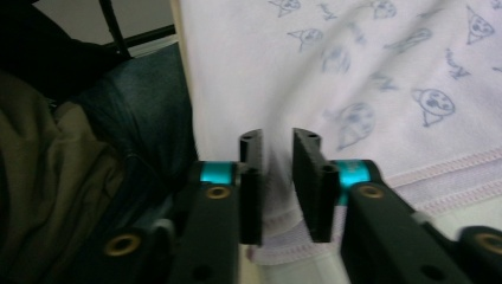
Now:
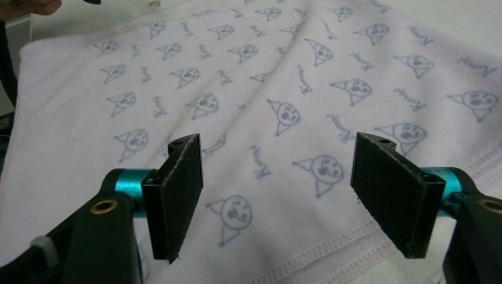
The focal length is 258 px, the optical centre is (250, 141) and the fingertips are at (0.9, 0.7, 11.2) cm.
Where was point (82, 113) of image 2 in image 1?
[248, 12]
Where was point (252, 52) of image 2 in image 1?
out of view
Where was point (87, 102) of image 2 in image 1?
[250, 4]
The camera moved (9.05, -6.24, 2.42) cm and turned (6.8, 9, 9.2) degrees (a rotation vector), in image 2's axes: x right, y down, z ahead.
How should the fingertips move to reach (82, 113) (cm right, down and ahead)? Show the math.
Match in image 1: (248, 12)
Lens distortion: small
Corrected for the turn = (248, 12) rotated by (-6.8, -9, -9.2) degrees = (191, 51)
Parallax in x = 191 − 82 = 109 px
Pixels from centre = 191 − 250 = -59 px
Depth = (focal length × move right − pixels from centre × move ahead) / parallax = (258 × 9.05 − (-59) × 2.42) / 109 = (2334.9 − (-142.78)) / 109 = 2477.68 / 109 = 22.7 cm
Right of the camera = (x − centre x) × depth / focal length = (82 − 250) × 22.7 / 258 = -14.8 cm
Down from the camera = (y − centre y) × depth / focal length = (113 − 141) × 22.7 / 258 = -2.5 cm
Offset = (right, down, depth) − fingertips = (-14.8, -2.5, 22.7) − (0.9, 0.7, 11.2) = (-15.7, -3.2, 11.5) cm
Between the fingers? no
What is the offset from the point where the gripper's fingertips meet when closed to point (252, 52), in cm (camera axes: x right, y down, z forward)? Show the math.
Match in image 1: out of view, so can't triangulate
Depth by eye ≈ 25.0 cm
Right of the camera = (x − centre x) × depth / focal length = (252 − 250) × 25.0 / 258 = 0.2 cm
Down from the camera = (y − centre y) × depth / focal length = (52 − 141) × 25.0 / 258 = -8.6 cm
Offset = (right, down, depth) − fingertips = (0.2, -8.6, 25.0) − (0.9, 0.7, 11.2) = (-0.7, -9.3, 13.8) cm
Between the fingers? no
